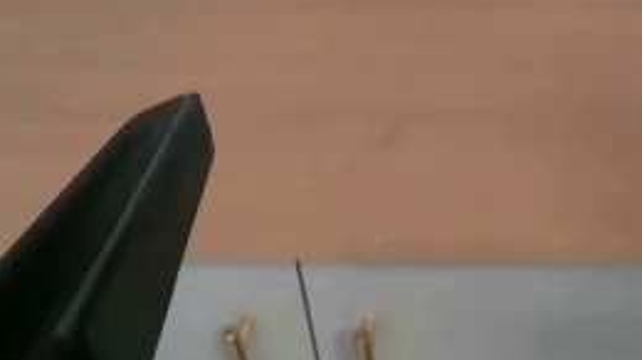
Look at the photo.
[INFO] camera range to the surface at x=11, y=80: 603 mm
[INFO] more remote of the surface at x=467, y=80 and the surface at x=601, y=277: The surface at x=467, y=80
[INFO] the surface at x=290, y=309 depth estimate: 512 mm
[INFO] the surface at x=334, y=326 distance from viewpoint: 522 mm
